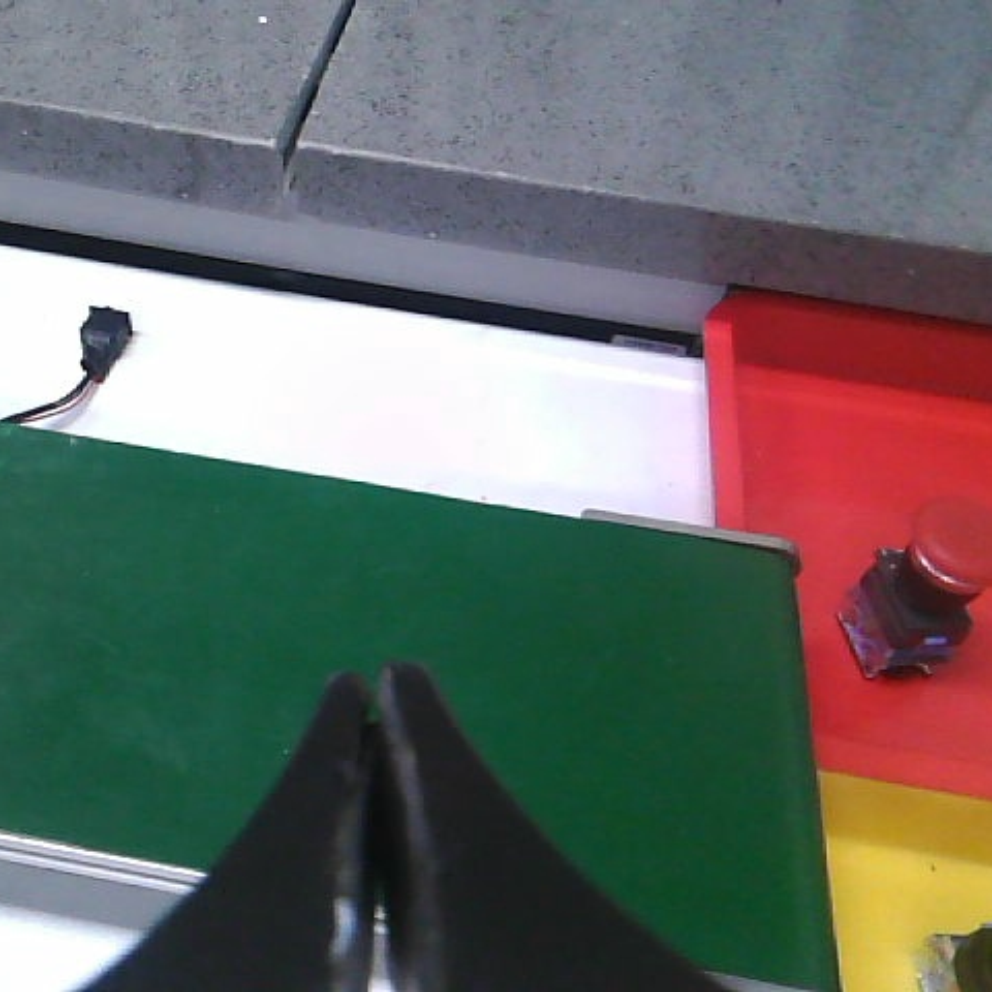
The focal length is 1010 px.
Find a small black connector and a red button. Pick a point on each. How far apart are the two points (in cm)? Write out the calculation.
Small black connector: pixel (106, 331), depth ≈ 50.4 cm
Red button: pixel (964, 542), depth ≈ 36.6 cm
Offset in the image plane ≈ 35.5 cm
Depth offset = 50.4 − 36.6 = 13.8 cm
Straight-line distance = √(offset in the image plane² + depth offset²) = √(35.5² + 13.8²) = 38.1 cm
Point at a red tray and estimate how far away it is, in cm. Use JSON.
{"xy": [854, 414], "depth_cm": 51.1}
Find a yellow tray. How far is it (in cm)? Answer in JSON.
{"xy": [926, 862], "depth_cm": 36.7}
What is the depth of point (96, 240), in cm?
55.6
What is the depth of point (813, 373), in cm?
52.2
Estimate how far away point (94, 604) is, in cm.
33.9
